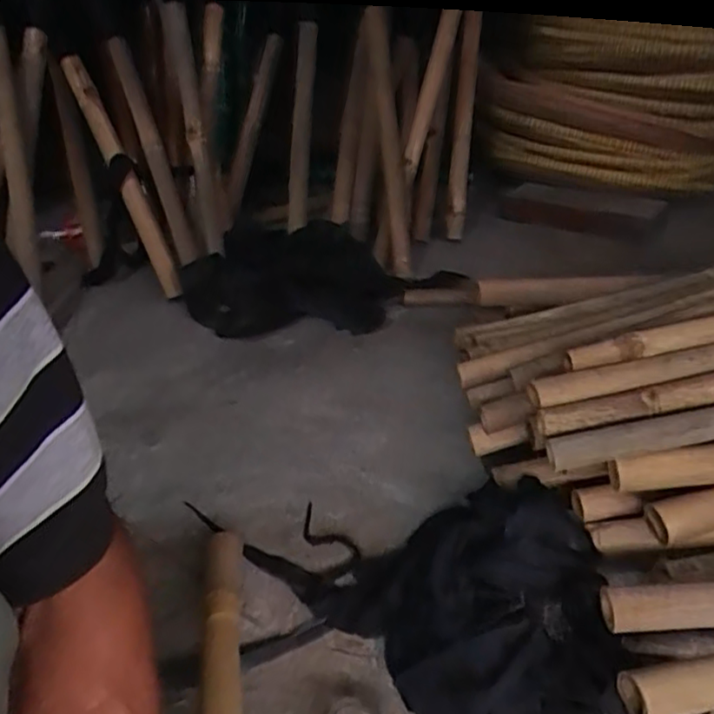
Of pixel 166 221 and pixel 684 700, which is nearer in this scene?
pixel 684 700

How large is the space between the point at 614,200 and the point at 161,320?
0.970 meters

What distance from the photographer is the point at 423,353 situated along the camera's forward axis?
1.022m

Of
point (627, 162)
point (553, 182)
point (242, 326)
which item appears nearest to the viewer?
point (242, 326)

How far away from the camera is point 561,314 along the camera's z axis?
0.795 metres

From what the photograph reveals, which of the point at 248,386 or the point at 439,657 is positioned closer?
the point at 439,657

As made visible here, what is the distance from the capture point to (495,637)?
0.495m

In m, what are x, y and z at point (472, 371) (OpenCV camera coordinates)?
(0.130, 0.016, 0.716)

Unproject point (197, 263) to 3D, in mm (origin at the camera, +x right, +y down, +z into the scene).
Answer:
(-302, -177, 1205)

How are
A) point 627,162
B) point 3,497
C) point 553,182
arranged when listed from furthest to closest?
point 553,182 > point 627,162 > point 3,497

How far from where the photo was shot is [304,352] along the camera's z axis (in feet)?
3.468

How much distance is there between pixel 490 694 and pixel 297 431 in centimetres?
42.9

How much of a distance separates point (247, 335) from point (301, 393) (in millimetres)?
293

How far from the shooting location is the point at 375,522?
0.681m

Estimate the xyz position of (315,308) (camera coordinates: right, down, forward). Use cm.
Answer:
(-7.5, -8.8, 116.4)

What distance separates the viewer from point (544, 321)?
2.583ft

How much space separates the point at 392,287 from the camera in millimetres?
1207

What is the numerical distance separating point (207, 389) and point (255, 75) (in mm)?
852

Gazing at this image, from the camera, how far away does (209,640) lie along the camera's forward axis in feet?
1.683

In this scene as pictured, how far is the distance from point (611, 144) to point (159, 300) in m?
0.963

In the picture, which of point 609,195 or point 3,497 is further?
point 609,195

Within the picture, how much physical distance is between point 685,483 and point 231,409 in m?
0.585

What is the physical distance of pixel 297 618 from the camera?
1.916 feet
